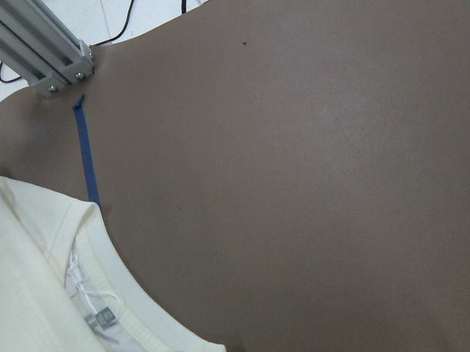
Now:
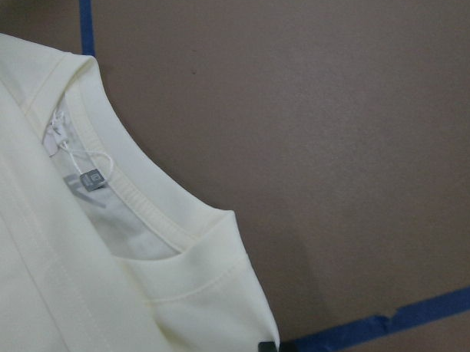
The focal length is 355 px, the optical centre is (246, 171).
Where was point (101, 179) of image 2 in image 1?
[113, 317]
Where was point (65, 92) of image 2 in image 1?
[76, 236]
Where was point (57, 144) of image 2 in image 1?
[76, 286]
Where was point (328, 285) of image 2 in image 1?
out of view
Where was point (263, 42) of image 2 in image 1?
[231, 173]
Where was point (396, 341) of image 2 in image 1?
out of view
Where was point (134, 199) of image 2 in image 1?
[140, 334]
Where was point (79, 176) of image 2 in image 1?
[95, 315]
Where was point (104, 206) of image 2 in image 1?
[118, 342]
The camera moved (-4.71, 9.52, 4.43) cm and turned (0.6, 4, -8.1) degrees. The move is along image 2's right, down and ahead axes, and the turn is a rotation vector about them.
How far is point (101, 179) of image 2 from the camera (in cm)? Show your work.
Match in image 1: (113, 317)
Lens distortion: small
With the camera's turn undone = (113, 317) rotated by (-0.6, -4, 8.1) degrees = (63, 303)
Shift in y = 303 − 179 = 124 px
Pixels from centre = 303 − 171 = 132 px
Depth = (focal length × move down − pixels from centre × move ahead) ÷ shift = (355 × 9.52 − 132 × 4.43) ÷ 124 = (3379.6 − 584.76) ÷ 124 = 2794.84 ÷ 124 = 22.5 cm
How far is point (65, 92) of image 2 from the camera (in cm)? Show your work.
Match in image 1: (76, 236)
Lens distortion: small
With the camera's turn undone = (76, 236) rotated by (-0.6, -4, 8.1) degrees = (36, 215)
Shift in y = 215 − 92 = 123 px
Pixels from centre = 215 − 171 = 44 px
Depth = (focal length × move down − pixels from centre × move ahead) ÷ shift = (355 × 9.52 − 44 × 4.43) ÷ 123 = (3379.6 − 194.92) ÷ 123 = 3184.68 ÷ 123 = 25.9 cm
